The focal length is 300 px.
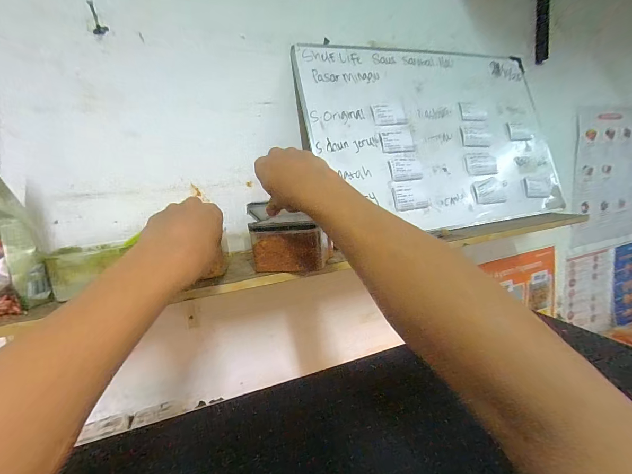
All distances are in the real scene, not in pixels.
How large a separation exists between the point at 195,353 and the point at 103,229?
272 mm

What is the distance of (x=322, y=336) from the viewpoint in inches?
26.39

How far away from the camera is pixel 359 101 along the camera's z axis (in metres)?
0.581

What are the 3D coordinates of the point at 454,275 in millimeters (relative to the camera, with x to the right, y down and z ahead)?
(92, 26, 201)

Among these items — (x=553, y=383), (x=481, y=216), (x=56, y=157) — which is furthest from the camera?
(x=481, y=216)

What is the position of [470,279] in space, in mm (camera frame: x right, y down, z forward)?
(99, 27, 195)

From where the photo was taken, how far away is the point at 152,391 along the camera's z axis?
549 millimetres

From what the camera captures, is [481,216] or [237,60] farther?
[481,216]

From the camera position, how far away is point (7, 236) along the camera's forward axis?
32.7 cm

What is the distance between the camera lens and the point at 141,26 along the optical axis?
479 mm

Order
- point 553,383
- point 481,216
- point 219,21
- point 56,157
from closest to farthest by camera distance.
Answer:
1. point 553,383
2. point 56,157
3. point 219,21
4. point 481,216

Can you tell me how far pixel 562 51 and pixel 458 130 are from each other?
0.606m

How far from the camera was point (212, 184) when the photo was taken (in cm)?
54.9

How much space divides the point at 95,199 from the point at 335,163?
40.4 cm

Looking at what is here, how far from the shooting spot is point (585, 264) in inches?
37.67

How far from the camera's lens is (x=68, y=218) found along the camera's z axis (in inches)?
18.79

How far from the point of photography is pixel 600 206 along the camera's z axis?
936mm

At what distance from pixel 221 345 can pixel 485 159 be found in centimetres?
65.8

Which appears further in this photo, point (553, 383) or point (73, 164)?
point (73, 164)

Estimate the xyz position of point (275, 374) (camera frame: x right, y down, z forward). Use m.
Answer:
(-0.086, 0.289, 0.640)

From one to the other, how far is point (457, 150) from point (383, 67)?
227mm

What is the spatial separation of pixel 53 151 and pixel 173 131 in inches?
6.82

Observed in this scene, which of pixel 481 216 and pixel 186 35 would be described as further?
pixel 481 216
